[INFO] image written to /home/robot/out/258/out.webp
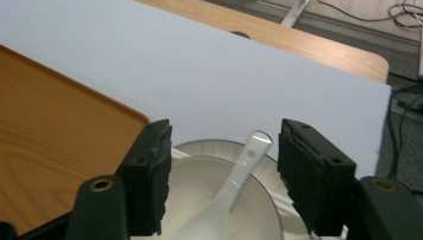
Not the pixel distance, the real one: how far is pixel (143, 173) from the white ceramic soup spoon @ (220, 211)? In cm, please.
15.1

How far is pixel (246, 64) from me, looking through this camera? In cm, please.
39.7

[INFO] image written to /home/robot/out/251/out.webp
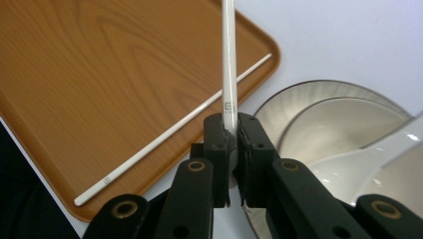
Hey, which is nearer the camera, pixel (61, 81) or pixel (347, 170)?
pixel (347, 170)

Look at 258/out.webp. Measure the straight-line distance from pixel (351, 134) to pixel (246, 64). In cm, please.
17.5

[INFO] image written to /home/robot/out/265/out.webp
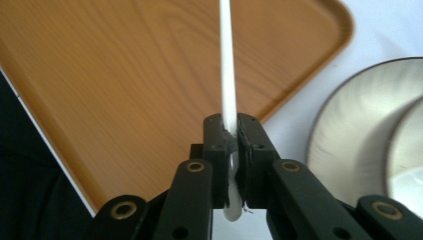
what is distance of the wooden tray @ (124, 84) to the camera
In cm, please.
19.0

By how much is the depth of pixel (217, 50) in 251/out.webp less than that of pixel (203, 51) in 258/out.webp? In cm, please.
15.9

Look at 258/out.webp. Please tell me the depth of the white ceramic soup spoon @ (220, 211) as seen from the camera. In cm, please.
20.7

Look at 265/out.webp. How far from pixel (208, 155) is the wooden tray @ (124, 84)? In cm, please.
14.3

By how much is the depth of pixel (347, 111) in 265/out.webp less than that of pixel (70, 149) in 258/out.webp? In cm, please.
12.4

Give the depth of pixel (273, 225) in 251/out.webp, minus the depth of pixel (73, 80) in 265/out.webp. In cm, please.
-12.4

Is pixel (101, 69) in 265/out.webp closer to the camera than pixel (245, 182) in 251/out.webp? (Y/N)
N

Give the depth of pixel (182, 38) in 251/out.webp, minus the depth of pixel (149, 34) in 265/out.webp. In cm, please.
5.4

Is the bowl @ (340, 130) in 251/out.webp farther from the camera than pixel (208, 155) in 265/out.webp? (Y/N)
Y

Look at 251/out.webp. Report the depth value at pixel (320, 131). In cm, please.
19.6

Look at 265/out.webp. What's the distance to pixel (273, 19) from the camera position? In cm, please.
20.3

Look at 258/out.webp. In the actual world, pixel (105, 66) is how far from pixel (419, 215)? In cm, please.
39.9

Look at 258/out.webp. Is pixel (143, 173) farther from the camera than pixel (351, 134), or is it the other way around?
pixel (351, 134)

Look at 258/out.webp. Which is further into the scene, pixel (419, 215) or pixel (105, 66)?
pixel (105, 66)

